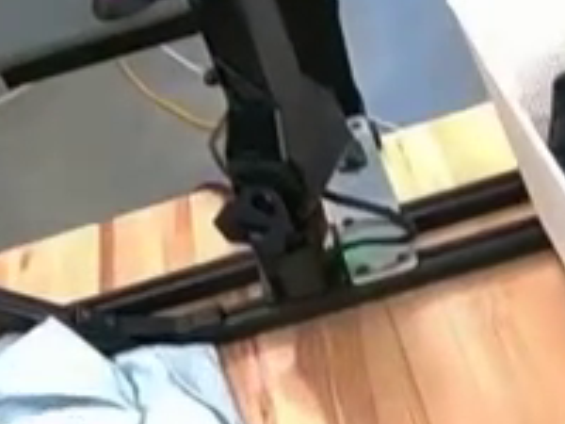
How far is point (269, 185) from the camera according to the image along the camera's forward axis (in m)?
0.596

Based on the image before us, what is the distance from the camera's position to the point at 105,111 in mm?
2532

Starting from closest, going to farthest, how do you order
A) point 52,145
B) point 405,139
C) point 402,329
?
point 402,329
point 405,139
point 52,145

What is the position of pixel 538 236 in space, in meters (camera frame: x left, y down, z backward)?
(-0.185, 0.019, -0.672)

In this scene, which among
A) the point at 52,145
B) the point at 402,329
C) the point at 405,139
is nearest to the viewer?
the point at 402,329

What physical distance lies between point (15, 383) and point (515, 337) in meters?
0.342

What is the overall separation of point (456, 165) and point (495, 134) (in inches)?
1.82

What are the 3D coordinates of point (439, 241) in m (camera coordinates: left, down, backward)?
(-0.117, 0.024, -0.695)

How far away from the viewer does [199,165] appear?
7.358ft

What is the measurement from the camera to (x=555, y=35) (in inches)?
22.29

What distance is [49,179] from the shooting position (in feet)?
7.756

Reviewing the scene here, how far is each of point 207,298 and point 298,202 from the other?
0.485 feet

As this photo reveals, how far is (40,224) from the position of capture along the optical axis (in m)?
2.226

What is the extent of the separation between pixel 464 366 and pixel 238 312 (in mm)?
174

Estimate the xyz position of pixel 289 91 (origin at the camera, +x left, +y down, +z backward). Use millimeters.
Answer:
(-4, -71, -565)

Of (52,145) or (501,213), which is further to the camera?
(52,145)

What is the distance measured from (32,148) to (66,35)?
1589 millimetres

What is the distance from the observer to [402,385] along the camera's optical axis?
0.619 metres

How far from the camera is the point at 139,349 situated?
67.0 cm

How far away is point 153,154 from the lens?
232.0 cm

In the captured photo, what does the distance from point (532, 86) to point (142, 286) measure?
1.099ft
